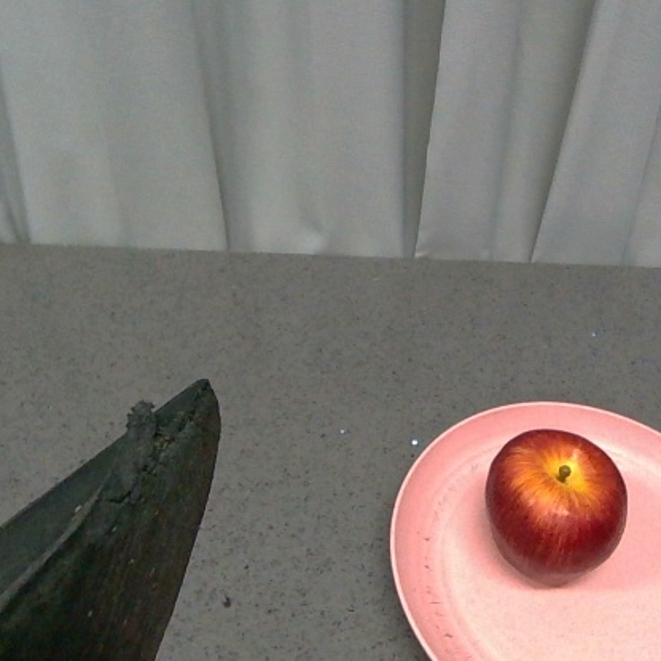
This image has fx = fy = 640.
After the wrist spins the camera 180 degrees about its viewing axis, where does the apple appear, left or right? left
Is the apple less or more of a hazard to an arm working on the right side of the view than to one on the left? more
